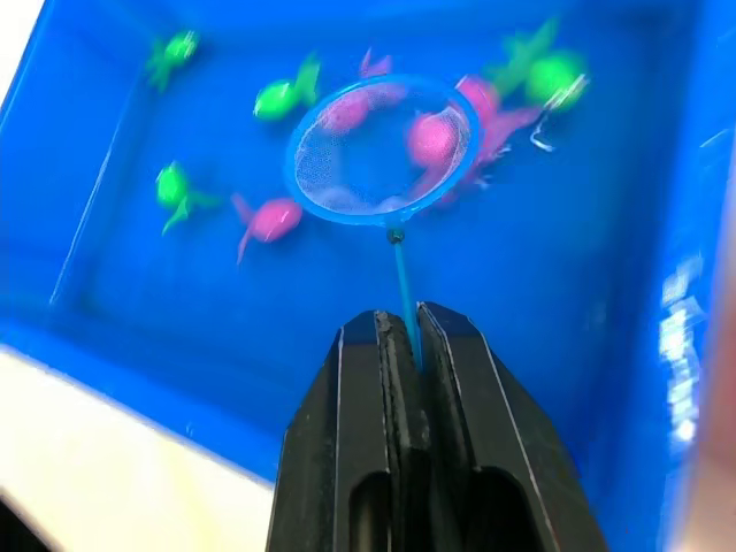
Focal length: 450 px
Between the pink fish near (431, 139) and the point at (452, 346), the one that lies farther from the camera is the pink fish near (431, 139).
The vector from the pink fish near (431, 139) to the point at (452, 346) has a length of 11 centimeters.
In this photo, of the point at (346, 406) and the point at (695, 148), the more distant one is the point at (695, 148).
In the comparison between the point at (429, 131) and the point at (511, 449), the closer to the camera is the point at (511, 449).
